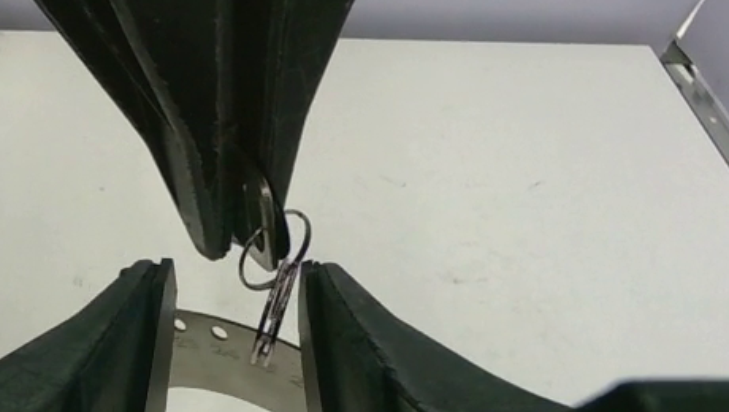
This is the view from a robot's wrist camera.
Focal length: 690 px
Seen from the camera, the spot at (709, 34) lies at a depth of 77 centimetres.
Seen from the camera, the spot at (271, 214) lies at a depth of 13 centimetres.
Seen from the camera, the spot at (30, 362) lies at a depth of 8 centimetres.
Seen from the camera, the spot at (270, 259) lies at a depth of 14 centimetres.
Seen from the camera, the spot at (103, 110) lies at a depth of 57 centimetres.
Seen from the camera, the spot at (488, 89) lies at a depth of 69 centimetres.
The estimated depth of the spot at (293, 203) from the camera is 55 centimetres.
